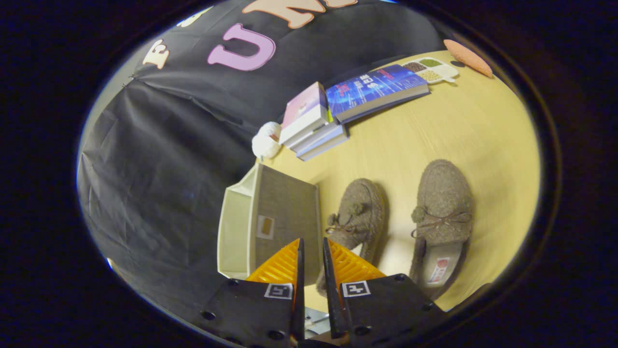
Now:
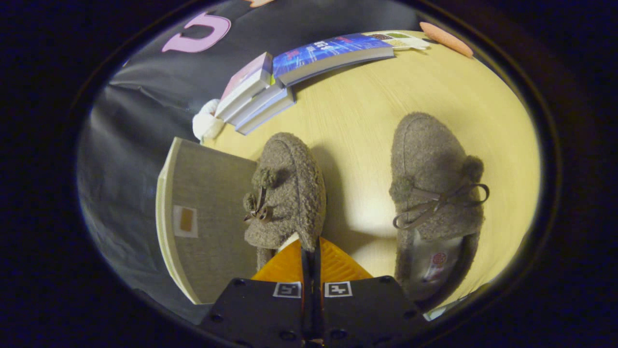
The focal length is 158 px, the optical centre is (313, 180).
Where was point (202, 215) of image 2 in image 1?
[277, 223]
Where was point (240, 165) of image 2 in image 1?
[304, 188]
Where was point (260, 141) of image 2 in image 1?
[318, 168]
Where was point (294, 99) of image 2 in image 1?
[348, 135]
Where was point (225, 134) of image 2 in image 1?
[282, 156]
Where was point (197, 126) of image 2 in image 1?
[256, 146]
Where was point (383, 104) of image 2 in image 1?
[417, 144]
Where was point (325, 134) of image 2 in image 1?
[372, 168]
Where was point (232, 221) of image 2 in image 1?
[297, 229]
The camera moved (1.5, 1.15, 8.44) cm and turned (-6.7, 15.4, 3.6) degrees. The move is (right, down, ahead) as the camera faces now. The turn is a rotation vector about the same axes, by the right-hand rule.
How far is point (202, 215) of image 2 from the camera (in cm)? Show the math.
Match in image 1: (277, 223)
Lens distortion: too large to triangulate
Estimated depth ≈ 16.2 cm
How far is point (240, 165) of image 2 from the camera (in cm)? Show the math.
Match in image 1: (304, 188)
Lens distortion: too large to triangulate
Estimated depth ≈ 26.3 cm
